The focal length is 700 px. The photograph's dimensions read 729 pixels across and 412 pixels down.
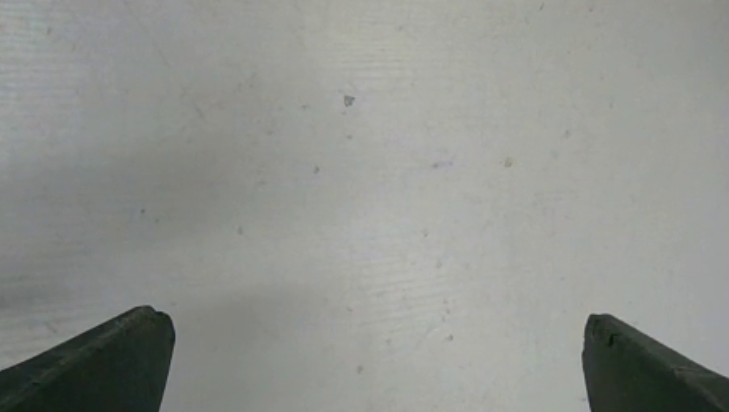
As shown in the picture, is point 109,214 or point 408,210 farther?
point 408,210

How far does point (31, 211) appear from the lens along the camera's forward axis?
0.23 metres

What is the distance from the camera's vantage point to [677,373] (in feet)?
0.33

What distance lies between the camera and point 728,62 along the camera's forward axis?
437 millimetres

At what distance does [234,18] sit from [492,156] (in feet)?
0.46

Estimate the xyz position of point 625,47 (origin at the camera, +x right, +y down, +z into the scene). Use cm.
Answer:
(14.3, -8.6, 38.1)

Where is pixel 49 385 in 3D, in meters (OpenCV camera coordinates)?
(-0.045, 0.026, 0.101)

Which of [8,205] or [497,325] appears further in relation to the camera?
[497,325]

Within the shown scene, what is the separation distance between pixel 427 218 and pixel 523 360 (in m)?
0.10

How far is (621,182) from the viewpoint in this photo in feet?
1.28

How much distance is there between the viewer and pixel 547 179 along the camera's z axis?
1.174 ft

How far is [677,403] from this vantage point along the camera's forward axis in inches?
3.75

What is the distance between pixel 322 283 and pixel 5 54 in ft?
0.46

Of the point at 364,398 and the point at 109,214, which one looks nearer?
the point at 109,214

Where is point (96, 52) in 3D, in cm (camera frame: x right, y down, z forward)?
(-8.8, -5.0, 23.8)

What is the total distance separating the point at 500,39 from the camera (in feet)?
1.09

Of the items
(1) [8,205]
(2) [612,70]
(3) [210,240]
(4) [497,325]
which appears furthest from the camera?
(2) [612,70]

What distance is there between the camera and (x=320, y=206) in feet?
0.94

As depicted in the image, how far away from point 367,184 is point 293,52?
62 millimetres

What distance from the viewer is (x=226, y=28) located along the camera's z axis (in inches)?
10.26

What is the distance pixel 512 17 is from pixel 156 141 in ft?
0.59

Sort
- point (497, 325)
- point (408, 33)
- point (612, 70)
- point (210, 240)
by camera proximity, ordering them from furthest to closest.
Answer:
point (612, 70) > point (497, 325) > point (408, 33) > point (210, 240)

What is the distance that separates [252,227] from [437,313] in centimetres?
10.3
